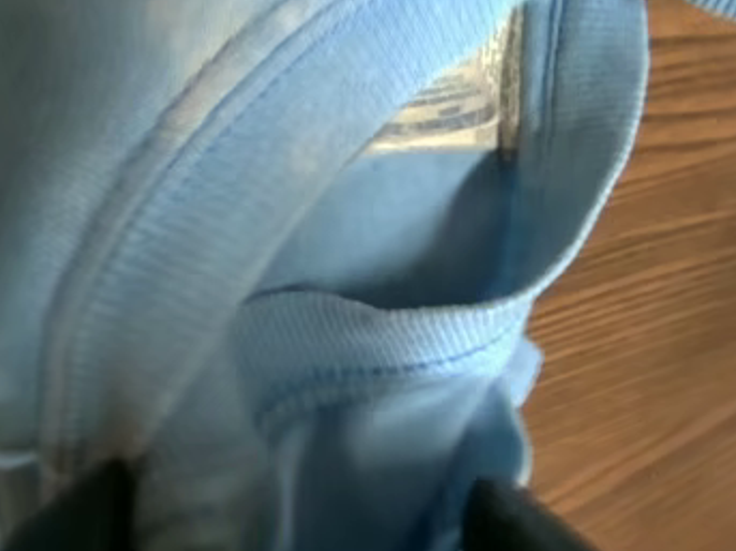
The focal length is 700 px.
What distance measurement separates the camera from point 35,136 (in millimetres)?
76

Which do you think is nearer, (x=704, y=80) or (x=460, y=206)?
(x=460, y=206)

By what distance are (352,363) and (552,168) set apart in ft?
0.153

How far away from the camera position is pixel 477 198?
0.114 m

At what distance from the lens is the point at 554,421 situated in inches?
9.85

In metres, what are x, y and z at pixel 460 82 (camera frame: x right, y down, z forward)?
(0.014, -0.029, 0.105)

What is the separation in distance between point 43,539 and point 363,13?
68mm

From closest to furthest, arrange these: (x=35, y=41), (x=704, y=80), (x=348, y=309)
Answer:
1. (x=35, y=41)
2. (x=348, y=309)
3. (x=704, y=80)

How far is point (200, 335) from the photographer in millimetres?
87

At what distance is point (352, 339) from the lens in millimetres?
93

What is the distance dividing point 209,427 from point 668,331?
0.212m

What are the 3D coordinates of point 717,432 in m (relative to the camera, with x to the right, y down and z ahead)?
(0.146, 0.065, 0.307)

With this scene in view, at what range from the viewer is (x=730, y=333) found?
0.916 ft

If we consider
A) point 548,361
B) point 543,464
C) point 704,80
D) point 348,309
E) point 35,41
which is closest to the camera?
point 35,41

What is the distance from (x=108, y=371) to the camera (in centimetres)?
8.6

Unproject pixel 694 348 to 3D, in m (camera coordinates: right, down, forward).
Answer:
(0.121, 0.027, 0.272)

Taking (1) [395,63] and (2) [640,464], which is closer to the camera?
(1) [395,63]

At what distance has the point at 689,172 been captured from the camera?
0.228m

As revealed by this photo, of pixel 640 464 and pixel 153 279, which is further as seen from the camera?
pixel 640 464

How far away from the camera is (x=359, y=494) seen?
95 mm

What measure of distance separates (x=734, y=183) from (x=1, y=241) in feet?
0.765

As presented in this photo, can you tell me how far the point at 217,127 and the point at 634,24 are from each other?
2.64 inches
